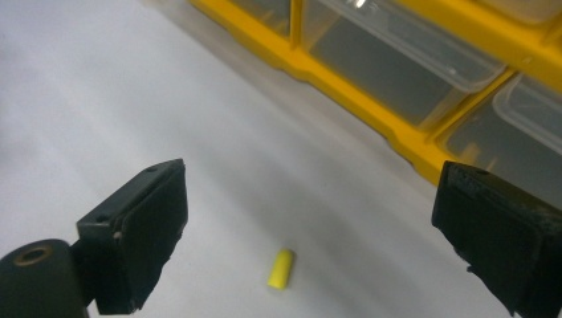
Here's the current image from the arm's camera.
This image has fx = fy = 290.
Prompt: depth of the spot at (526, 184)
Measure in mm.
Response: 165

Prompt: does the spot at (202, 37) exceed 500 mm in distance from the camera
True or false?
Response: false

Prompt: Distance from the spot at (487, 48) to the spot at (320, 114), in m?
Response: 0.127

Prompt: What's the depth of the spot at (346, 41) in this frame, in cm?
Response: 17.9

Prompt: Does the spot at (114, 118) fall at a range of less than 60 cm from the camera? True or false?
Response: true

